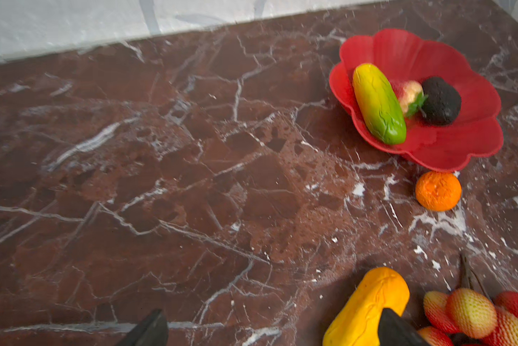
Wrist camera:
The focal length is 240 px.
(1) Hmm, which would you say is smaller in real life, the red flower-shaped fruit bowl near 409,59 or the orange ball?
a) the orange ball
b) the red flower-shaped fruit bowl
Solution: a) the orange ball
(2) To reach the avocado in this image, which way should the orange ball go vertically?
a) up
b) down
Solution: a) up
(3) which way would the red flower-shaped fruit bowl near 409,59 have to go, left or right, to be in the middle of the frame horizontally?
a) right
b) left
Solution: b) left
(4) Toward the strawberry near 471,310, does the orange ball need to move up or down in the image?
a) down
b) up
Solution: a) down
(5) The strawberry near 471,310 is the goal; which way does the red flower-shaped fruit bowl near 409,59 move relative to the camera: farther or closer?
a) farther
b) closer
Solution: b) closer
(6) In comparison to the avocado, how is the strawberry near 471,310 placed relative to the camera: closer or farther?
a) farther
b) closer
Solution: b) closer
